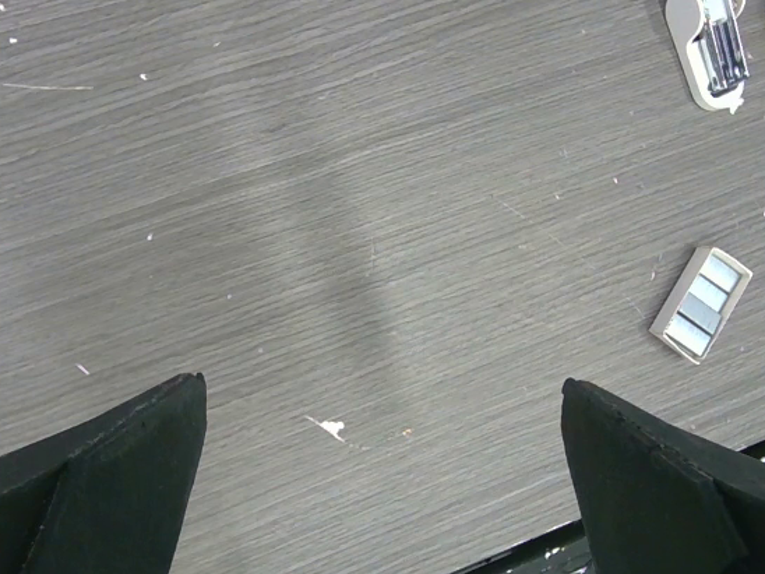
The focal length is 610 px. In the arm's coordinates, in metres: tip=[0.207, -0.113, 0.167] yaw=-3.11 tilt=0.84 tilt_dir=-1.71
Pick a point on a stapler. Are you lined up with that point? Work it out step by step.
Stapler: at (719, 66)
Where the gripper would land, going straight down: (329, 334)
Gap right in the picture ≈ 0.198 m
Gap up in the picture ≈ 0.136 m
Picture right, in the arm's axes = (cos(yaw), sin(yaw)) = (cos(-3.11), sin(-3.11)) = (-1.000, -0.032)
Picture up, in the arm's axes = (-sin(yaw), cos(yaw)) = (0.032, -1.000)
Move = gap right × picture right + gap up × picture up = 0.198 × (-1.000, -0.032) + 0.136 × (0.032, -1.000) = (-0.194, -0.142) m
Goal = tip + move = (0.207, -0.113) + (-0.194, -0.142) = (0.013, -0.255) m
Distance to move = √((-0.194)² + (-0.142)²) = 0.240 m
Lined up (within 0.02 m)? 0.240 ≥ 0.02, so no
